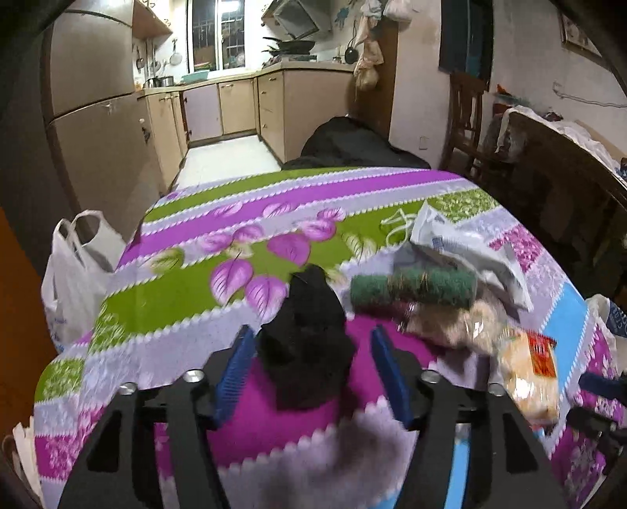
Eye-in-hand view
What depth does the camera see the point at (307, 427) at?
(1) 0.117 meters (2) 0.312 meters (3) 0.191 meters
1
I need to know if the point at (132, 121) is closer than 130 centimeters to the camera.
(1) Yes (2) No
1
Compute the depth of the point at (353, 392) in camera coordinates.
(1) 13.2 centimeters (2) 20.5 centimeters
1
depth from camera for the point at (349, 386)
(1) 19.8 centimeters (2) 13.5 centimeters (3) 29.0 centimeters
2
